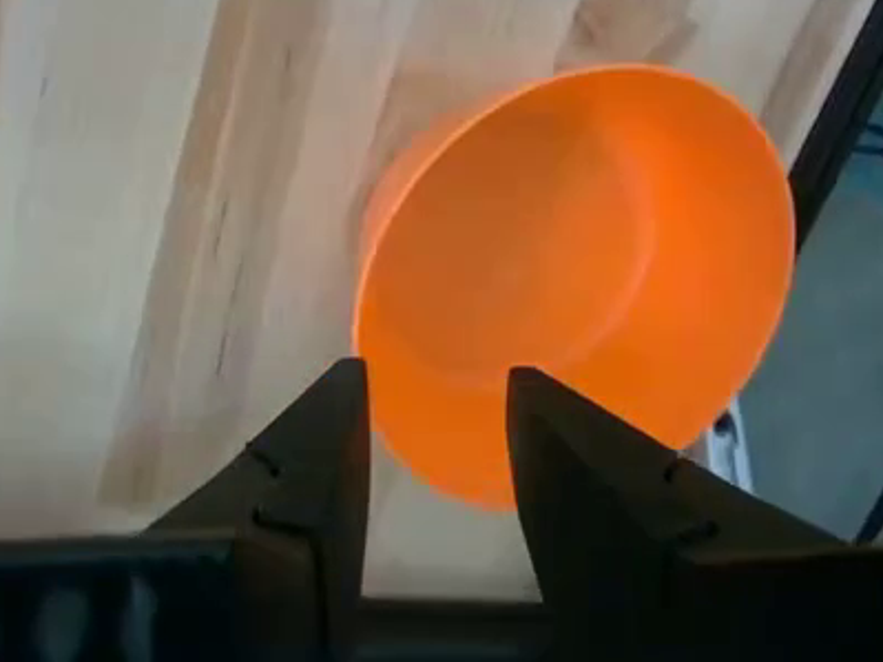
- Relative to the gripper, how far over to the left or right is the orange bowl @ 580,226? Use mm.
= right by 48
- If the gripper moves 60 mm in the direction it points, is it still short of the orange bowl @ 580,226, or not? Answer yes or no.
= yes
